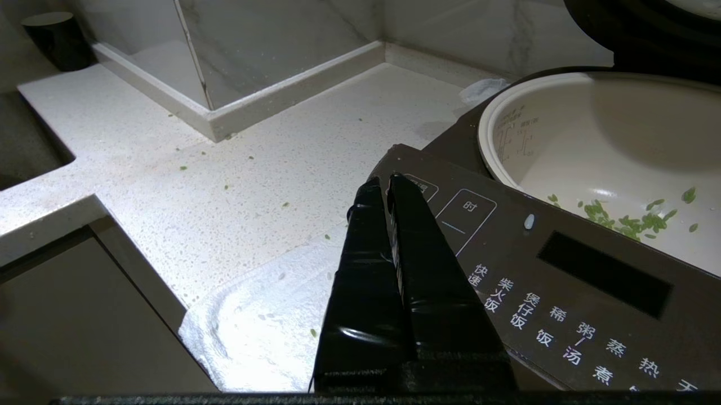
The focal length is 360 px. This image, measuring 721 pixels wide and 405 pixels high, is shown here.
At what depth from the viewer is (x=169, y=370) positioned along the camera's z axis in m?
0.753

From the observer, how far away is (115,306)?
1.966 feet

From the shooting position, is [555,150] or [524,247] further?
[555,150]

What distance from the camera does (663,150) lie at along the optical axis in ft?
1.064

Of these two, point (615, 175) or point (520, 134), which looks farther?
point (615, 175)

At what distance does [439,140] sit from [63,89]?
0.808m

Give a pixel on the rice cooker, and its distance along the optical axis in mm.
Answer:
(562, 281), 136 mm

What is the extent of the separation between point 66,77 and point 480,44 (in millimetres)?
838

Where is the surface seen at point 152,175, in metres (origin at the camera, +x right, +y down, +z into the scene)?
(-0.296, -0.042, 0.508)

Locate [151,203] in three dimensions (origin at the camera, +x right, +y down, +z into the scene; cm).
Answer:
(-27.3, -0.2, 46.5)

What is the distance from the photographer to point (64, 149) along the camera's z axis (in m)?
0.592

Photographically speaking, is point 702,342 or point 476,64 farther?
point 476,64

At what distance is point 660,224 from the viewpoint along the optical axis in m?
0.338

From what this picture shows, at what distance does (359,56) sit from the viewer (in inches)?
27.97

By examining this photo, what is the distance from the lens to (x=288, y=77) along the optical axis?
24.55 inches

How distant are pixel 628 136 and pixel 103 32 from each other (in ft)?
2.960

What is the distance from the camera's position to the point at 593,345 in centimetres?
12.0

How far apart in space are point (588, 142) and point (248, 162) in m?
0.423
